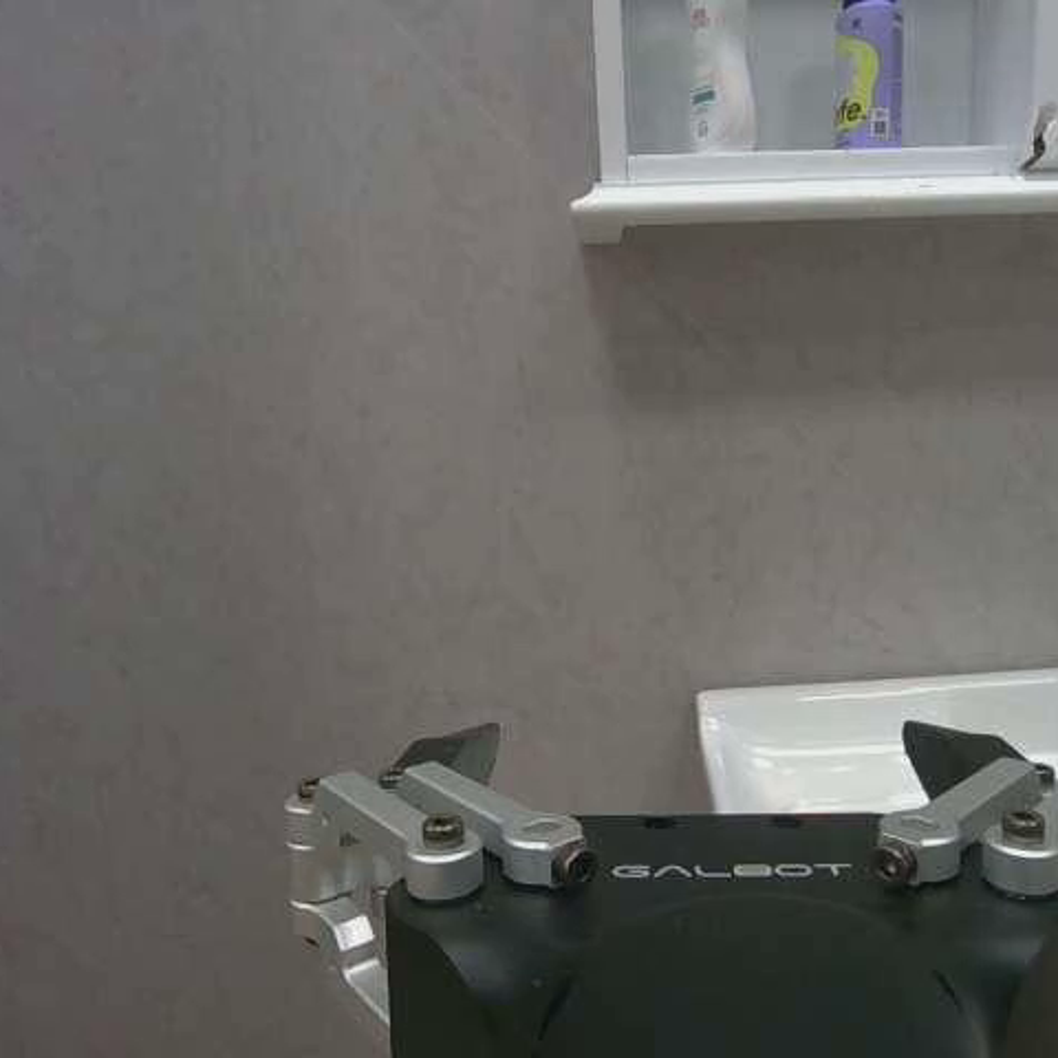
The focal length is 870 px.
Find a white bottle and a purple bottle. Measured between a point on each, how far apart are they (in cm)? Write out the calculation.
White bottle: pixel (721, 98), depth: about 56.2 cm
Purple bottle: pixel (882, 67), depth: about 56.2 cm
Offset in the image plane: about 10.7 cm
Depth offset = 56.2 - 56.2 = 0.0 cm
Total distance = sqrt(offset in the image plane^2 + depth offset^2) = sqrt(10.7^2 + 0.0^2) = 10.7 cm
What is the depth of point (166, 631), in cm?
69.7
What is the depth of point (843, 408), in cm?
69.0
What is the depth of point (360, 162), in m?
0.632
